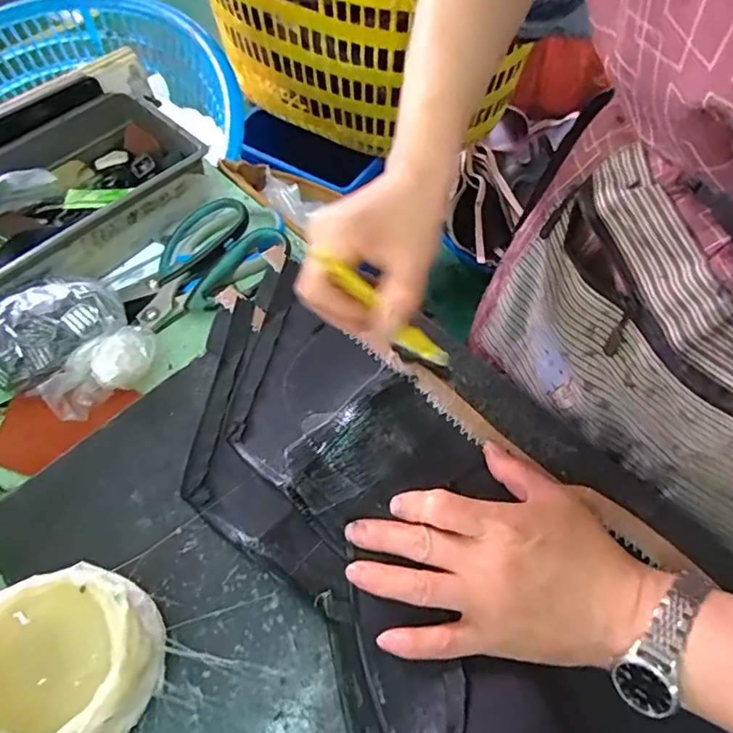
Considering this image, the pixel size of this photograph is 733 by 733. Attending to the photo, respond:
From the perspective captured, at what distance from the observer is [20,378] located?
362 millimetres

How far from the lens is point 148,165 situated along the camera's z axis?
47.7 centimetres

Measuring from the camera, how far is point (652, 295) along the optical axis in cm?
27.1

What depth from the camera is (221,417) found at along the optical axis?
345 mm

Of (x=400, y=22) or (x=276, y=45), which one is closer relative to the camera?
(x=400, y=22)

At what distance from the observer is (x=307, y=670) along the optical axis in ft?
0.930

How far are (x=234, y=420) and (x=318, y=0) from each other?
618 millimetres

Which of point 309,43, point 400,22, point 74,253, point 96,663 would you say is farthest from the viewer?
point 309,43

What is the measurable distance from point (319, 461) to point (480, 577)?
0.362 ft

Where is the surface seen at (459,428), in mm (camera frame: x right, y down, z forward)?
(61, 40, 346)

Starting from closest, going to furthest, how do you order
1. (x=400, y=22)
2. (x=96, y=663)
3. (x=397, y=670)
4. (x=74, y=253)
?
(x=96, y=663)
(x=397, y=670)
(x=74, y=253)
(x=400, y=22)

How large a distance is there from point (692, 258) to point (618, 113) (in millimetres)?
106

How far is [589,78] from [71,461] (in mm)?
1468

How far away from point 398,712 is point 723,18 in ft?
0.999

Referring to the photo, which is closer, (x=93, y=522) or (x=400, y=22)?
(x=93, y=522)

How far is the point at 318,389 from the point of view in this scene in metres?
0.354

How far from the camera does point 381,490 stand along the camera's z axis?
12.68 inches

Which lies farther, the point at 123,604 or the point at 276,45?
the point at 276,45

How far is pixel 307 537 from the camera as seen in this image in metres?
0.305

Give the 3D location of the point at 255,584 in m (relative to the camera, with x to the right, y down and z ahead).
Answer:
(-0.063, 0.125, 0.304)

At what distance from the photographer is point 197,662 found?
0.284 m

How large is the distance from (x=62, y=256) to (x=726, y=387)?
0.435 m

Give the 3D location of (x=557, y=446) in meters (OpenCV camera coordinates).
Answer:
(0.124, 0.052, 0.345)
